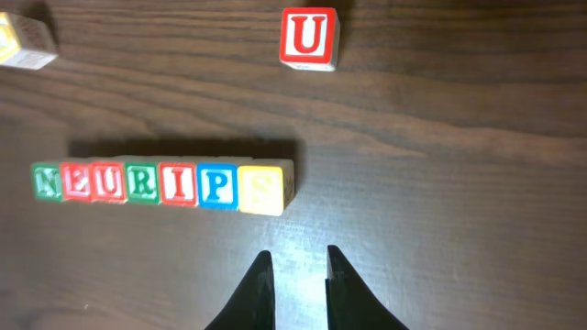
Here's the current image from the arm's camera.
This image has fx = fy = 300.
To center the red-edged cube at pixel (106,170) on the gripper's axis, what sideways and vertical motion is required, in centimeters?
Left 13.7 centimeters / down 2.5 centimeters.
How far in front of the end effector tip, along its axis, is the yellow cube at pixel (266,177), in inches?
3.7 inches.
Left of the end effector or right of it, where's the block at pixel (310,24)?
Right.
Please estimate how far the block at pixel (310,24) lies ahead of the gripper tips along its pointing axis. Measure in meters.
0.111 meters.
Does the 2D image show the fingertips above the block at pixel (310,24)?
No.
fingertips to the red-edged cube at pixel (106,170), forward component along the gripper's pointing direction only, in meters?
0.124 meters.
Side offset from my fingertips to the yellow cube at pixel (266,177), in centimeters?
Left 1.6 centimeters.
